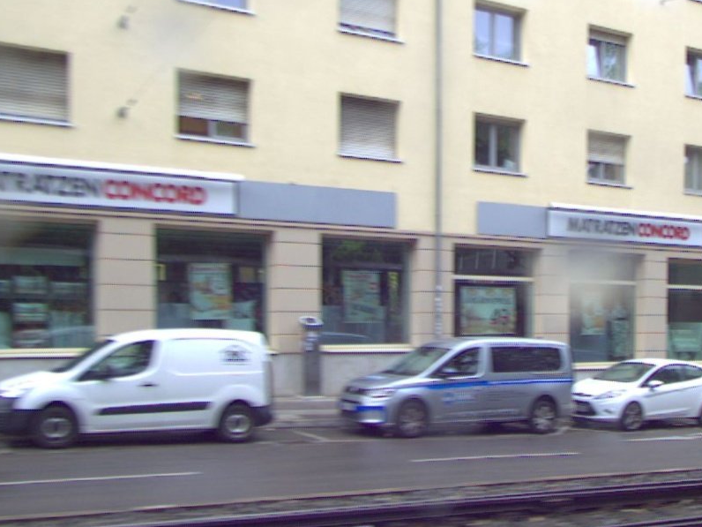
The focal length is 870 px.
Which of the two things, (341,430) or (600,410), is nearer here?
(341,430)

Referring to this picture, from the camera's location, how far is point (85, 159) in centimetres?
1820

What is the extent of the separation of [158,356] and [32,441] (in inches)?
91.0

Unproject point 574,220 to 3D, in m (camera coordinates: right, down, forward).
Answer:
(6.16, -1.14, 23.68)

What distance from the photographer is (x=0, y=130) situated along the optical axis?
1761cm

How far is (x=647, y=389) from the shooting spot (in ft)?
59.3

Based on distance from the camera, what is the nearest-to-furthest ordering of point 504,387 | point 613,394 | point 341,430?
point 341,430 → point 504,387 → point 613,394

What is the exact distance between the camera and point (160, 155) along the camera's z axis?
61.9 feet

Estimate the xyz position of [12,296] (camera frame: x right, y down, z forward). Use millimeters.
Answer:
(-15937, 1611, 42757)

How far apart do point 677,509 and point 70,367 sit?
925 centimetres

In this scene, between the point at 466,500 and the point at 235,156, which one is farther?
the point at 235,156

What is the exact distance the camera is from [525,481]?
26.0ft

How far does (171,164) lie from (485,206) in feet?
26.6

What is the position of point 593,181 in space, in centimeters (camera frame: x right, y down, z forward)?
(677, -220, 2410)

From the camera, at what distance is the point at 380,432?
599 inches

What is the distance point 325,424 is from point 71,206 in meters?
6.91

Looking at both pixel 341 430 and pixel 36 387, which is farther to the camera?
pixel 341 430

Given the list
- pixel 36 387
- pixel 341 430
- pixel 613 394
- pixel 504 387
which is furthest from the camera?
pixel 613 394

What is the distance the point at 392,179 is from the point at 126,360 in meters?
9.59

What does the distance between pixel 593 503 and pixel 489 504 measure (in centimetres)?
101

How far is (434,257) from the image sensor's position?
2164cm

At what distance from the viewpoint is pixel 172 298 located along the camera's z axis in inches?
1637

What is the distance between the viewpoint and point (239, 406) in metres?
14.2
